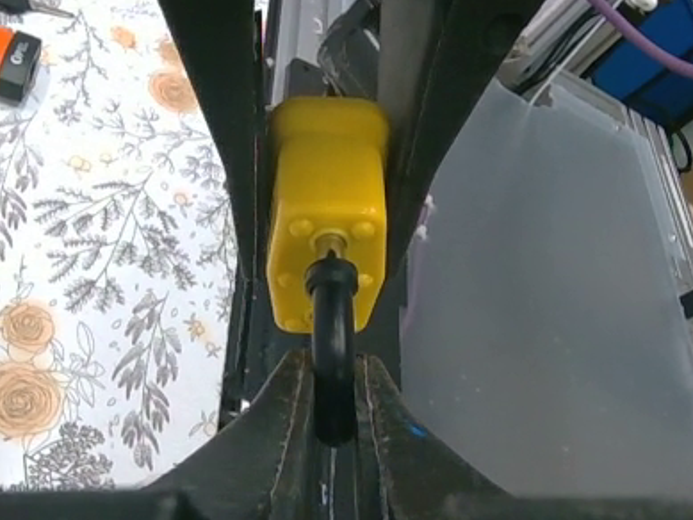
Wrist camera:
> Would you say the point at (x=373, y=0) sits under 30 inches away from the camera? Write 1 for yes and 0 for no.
1
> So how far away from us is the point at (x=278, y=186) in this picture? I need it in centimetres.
14.9 centimetres.
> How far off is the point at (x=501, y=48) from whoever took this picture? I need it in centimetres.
13.9 centimetres.
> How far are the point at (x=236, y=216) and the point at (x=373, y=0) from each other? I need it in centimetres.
31.4 centimetres.
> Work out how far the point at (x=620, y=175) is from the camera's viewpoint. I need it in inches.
33.2 inches.
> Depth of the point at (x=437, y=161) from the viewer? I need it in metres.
0.160 metres.
